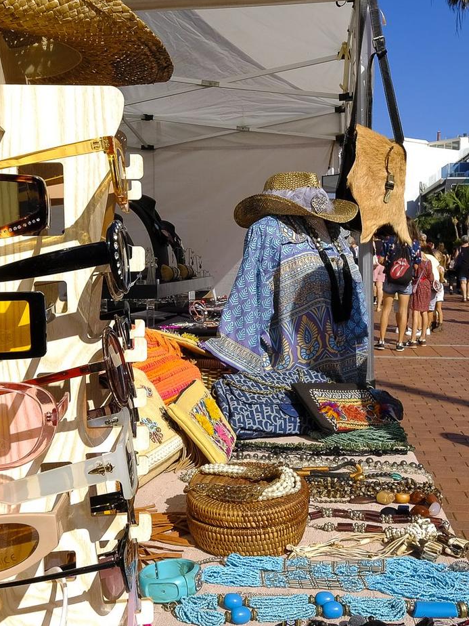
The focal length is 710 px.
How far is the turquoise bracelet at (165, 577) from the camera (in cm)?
235.2
